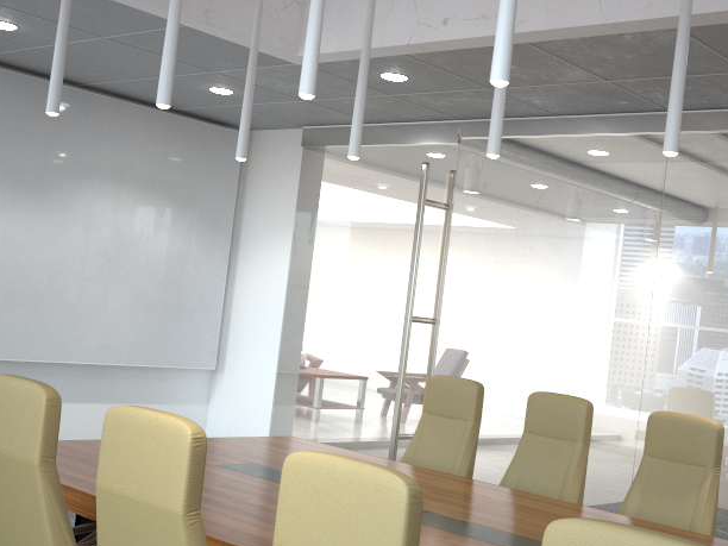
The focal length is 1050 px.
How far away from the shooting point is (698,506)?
5.45 m

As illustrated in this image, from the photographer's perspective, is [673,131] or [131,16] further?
[131,16]

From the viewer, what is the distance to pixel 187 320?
1066 cm

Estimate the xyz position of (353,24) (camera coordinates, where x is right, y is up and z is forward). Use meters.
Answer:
(-0.07, 1.67, 7.13)

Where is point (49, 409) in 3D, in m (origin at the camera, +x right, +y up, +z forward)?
(-1.04, -0.45, 3.54)

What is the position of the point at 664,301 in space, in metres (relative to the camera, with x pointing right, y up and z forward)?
(2.22, -0.21, 7.71)

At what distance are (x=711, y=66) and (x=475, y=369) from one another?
3409 mm

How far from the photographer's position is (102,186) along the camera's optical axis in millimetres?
9868

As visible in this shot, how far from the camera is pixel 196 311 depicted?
10.7 metres

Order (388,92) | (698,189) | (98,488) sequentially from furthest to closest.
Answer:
(388,92) > (698,189) > (98,488)

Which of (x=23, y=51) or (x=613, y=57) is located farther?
(x=23, y=51)

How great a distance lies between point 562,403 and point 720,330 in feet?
6.13

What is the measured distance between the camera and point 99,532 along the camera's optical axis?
3299 mm

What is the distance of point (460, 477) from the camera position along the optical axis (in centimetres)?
590

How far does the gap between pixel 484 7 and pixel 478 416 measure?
2527 millimetres

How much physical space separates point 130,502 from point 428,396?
3874 millimetres

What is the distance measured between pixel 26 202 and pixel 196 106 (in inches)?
72.6

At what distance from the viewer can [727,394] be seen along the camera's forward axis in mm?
7299

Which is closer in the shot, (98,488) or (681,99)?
(98,488)

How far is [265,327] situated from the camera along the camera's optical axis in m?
10.7

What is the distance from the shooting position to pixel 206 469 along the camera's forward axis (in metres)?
5.27

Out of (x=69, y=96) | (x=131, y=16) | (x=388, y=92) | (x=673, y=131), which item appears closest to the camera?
(x=673, y=131)

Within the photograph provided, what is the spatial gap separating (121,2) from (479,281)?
3.77 meters
